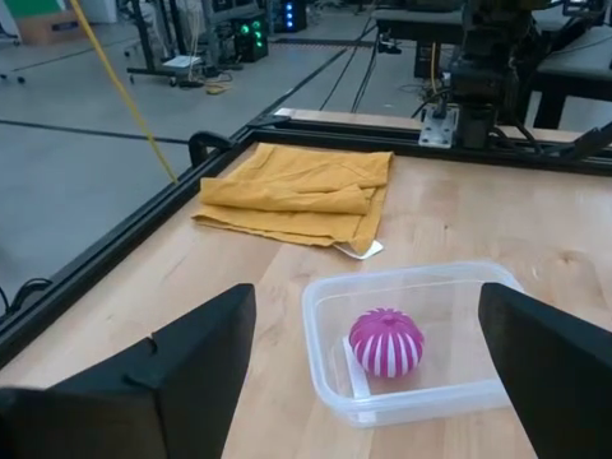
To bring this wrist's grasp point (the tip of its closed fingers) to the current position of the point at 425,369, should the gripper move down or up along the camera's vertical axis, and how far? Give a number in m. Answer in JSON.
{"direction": "down", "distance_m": 0.092}

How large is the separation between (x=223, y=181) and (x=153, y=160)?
248.5cm

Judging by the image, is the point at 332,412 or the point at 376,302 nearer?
the point at 332,412

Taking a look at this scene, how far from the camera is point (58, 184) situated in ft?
8.478

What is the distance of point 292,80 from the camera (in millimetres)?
4294

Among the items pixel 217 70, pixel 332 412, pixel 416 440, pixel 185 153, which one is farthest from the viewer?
pixel 217 70

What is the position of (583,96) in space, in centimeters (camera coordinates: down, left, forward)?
(-28.5, -59.3, 84.0)

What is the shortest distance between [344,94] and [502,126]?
3.165 metres

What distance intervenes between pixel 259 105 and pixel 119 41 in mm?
2944

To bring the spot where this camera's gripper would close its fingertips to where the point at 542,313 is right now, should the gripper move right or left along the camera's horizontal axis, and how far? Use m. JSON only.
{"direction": "right", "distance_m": 0.032}

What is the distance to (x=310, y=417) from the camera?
297 millimetres

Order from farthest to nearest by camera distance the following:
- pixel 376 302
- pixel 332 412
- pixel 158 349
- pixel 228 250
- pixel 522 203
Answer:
pixel 522 203 > pixel 228 250 > pixel 376 302 > pixel 332 412 > pixel 158 349

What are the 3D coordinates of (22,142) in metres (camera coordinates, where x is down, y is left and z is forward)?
(-0.645, 2.091, 3.178)

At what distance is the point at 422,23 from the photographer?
0.996 metres

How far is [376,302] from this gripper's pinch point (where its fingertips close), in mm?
252

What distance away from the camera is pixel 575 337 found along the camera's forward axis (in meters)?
0.070

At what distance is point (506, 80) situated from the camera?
54.8cm

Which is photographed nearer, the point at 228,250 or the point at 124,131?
the point at 228,250

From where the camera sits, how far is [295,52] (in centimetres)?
532.8

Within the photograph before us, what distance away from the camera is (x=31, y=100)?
4.061 meters

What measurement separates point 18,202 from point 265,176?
239.9 centimetres

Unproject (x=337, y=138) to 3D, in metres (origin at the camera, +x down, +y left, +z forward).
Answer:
(-0.151, -0.053, 0.685)

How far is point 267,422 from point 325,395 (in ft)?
0.222

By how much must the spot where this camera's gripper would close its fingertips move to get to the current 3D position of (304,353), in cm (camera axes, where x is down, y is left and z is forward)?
(8.3, 1.9, 23.5)

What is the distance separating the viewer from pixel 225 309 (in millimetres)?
90

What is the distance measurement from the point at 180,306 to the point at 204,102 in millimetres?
3670
